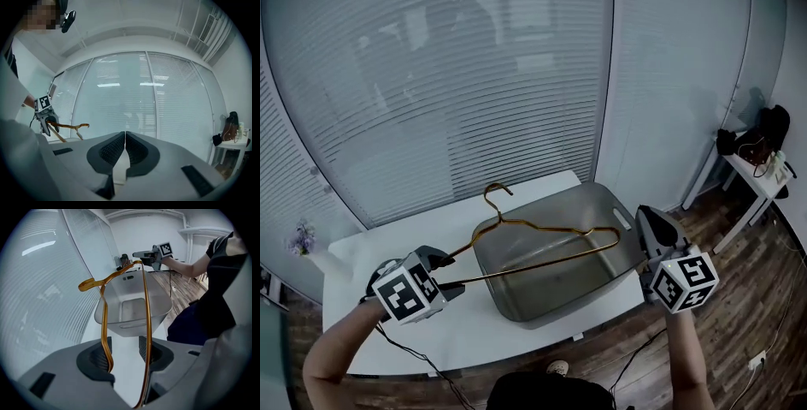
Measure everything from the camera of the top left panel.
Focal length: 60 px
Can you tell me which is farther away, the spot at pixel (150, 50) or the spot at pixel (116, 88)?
spot at pixel (150, 50)
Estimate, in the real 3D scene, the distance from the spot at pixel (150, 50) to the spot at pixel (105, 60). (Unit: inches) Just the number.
34.6
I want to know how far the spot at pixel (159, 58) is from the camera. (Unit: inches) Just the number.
32.9
